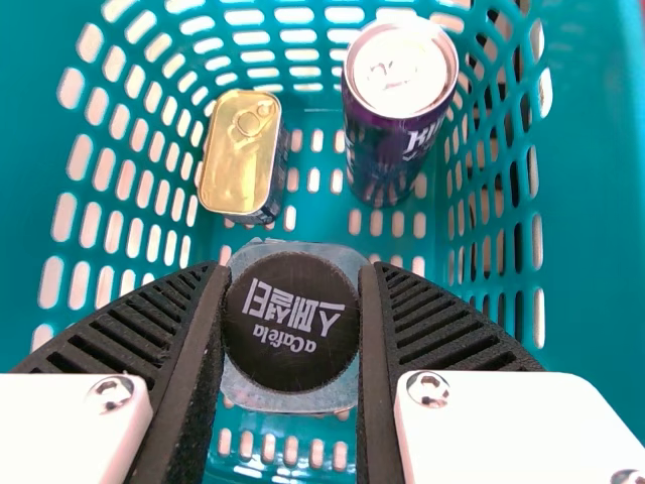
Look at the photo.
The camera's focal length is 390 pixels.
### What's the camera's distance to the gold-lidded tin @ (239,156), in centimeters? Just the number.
30.4

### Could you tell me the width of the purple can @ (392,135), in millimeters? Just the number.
55

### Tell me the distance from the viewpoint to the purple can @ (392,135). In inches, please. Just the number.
7.8

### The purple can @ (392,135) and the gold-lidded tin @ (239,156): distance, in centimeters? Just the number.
14.5

